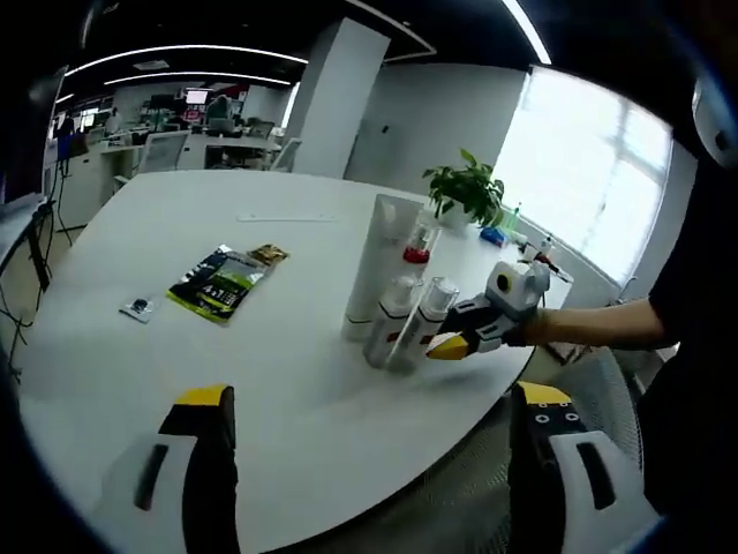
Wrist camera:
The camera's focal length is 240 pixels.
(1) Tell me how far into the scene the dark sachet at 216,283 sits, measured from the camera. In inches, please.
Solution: 11.9 in
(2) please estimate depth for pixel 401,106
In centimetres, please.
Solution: 290.6 cm
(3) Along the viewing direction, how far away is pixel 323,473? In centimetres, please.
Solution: 15.7 cm
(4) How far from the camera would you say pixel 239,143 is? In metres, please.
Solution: 1.939 m
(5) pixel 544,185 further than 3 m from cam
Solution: No
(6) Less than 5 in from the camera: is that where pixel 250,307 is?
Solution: No
